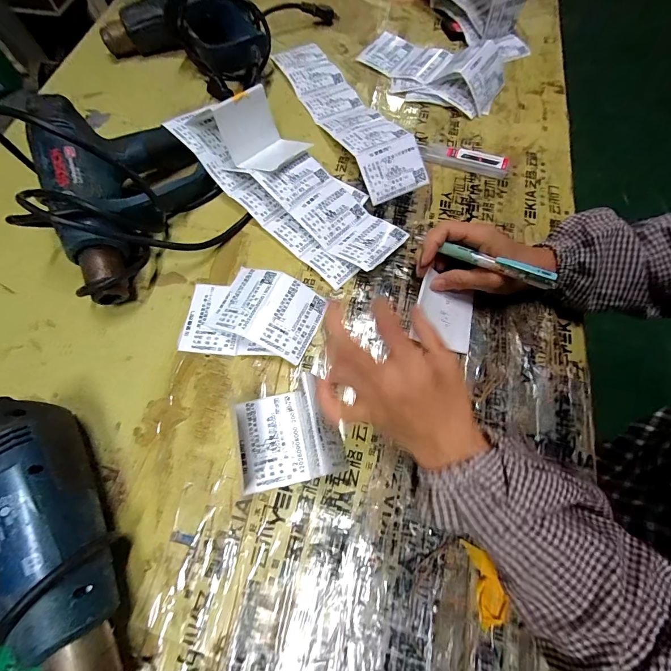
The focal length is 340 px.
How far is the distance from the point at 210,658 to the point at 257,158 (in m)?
0.489

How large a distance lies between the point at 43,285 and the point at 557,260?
0.565 m

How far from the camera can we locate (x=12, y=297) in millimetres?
389

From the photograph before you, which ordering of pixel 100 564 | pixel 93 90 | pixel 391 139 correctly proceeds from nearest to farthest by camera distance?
pixel 100 564, pixel 391 139, pixel 93 90

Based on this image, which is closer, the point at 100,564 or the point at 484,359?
the point at 100,564

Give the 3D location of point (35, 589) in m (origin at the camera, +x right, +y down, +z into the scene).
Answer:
(-0.195, 0.165, 0.218)

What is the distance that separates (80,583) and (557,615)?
32.0cm

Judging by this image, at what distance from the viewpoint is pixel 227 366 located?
13.69 inches

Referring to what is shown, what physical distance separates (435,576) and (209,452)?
0.220m

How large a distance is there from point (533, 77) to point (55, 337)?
0.741 m

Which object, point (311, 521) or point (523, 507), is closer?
point (523, 507)

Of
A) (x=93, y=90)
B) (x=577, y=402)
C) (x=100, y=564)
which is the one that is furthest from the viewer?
(x=93, y=90)

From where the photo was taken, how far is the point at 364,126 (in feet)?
1.468

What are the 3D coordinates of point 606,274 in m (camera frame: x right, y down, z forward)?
(0.261, -0.059, 0.324)

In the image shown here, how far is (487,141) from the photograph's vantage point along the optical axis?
0.464 metres

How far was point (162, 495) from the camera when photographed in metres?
0.302

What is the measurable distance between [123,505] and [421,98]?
0.628 metres

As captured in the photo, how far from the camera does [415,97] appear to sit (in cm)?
50.1

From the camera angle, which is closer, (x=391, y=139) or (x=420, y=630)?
(x=420, y=630)

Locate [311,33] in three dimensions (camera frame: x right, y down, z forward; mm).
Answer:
(-42, -531, 590)

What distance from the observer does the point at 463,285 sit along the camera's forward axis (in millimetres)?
344

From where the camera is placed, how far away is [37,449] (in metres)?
0.258

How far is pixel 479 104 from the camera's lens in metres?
0.481
